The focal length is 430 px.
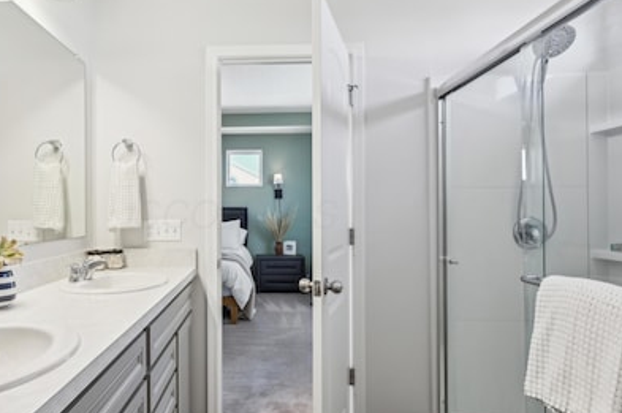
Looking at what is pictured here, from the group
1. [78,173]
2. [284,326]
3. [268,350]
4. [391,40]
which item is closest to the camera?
[78,173]

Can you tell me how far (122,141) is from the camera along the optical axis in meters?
2.10

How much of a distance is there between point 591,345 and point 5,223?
1.84 m

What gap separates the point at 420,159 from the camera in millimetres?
2318

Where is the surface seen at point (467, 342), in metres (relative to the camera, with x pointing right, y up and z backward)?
(0.69, -0.62, -2.13)

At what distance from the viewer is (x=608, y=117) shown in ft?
5.64

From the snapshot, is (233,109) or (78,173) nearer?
(78,173)

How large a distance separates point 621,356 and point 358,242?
1186mm

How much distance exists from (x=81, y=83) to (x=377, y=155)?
1.52 m

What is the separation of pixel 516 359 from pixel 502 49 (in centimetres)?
121

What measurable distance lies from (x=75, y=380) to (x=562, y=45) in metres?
1.81

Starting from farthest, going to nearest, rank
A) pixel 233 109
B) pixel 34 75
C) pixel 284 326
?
pixel 233 109 → pixel 284 326 → pixel 34 75

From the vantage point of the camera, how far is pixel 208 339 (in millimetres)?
2143

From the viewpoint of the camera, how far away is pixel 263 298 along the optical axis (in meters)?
5.53

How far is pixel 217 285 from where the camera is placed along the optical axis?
2160 mm

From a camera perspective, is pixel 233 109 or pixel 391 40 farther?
pixel 233 109

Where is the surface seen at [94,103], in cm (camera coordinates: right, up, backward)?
(-113, 54, -210)

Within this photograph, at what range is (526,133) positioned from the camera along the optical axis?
1866 millimetres

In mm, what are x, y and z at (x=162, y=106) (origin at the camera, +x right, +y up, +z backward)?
(-775, 513, -2145)

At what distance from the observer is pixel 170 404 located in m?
1.58

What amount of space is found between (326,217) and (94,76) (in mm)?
1467

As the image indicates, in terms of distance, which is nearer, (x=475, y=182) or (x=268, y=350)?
(x=475, y=182)

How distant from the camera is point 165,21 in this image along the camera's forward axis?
7.10ft
